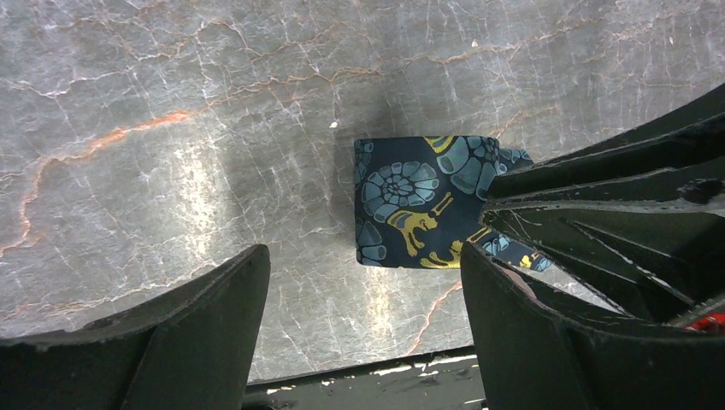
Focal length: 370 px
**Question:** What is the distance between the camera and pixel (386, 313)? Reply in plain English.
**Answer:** About 25.1 cm.

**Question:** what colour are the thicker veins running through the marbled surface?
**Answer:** They're a reddish-orange or rusty colour.

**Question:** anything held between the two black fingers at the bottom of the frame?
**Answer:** No, the gap between those two fingers looks empty.

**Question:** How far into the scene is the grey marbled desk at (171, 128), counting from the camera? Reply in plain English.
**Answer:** Maybe 19.9 cm.

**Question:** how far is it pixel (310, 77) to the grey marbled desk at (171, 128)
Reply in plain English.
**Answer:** They're about 8.2 cm apart.

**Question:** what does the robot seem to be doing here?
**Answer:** It seems to be handling a patterned, folded-looking item on the surface, though the exact goal isn't clear.

